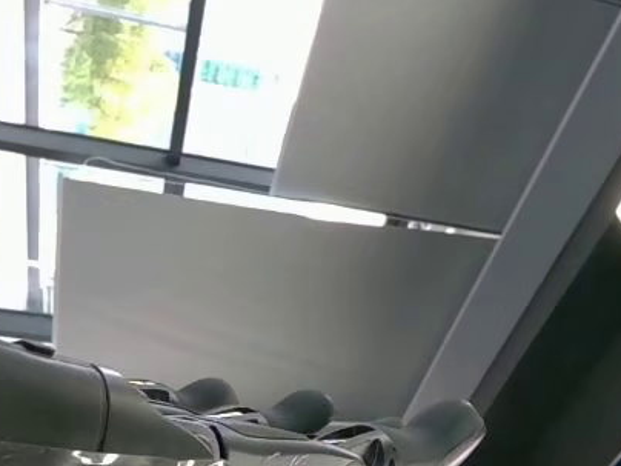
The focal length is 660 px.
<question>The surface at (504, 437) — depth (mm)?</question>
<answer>2496 mm</answer>
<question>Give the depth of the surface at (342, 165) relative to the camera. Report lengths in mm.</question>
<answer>2164 mm</answer>
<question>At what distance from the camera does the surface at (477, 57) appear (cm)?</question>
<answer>201.9 cm</answer>
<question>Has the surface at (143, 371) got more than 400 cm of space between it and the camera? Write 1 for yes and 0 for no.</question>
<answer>0</answer>
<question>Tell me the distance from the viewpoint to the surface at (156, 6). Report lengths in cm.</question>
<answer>197.4 cm</answer>
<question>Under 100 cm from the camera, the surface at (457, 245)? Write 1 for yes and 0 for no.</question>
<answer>0</answer>
